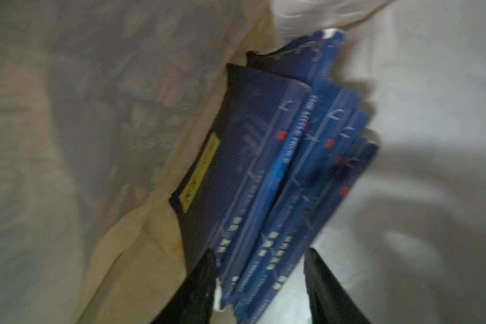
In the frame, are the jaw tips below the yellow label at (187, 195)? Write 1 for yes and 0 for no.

1

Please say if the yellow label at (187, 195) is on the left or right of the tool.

left

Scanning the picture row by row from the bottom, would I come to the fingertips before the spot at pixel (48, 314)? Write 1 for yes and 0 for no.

0

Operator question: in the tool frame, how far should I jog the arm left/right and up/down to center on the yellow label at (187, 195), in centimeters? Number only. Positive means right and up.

(-8.4, -5.0)

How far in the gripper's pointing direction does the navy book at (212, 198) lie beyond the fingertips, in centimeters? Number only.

7.6

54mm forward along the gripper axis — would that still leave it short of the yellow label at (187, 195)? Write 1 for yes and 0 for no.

1

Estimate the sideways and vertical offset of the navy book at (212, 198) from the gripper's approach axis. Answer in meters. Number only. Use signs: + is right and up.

(-0.045, -0.025)

